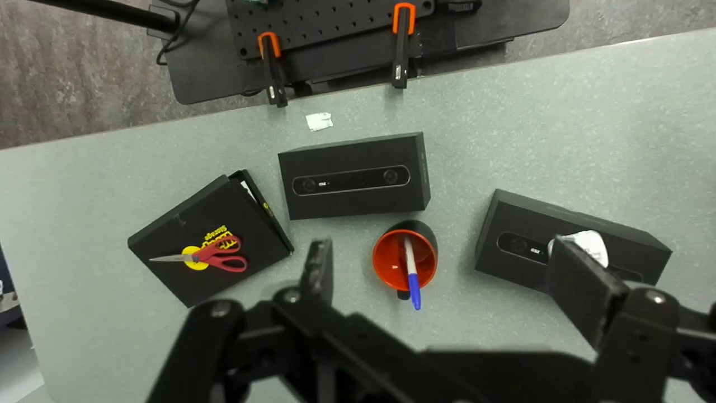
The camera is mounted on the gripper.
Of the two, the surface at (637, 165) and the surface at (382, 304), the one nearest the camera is the surface at (637, 165).
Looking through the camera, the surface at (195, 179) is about 72.3cm away.
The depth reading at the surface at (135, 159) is 74.8cm.
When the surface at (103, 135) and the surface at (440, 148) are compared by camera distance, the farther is the surface at (103, 135).
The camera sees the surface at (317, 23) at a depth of 59.9cm.
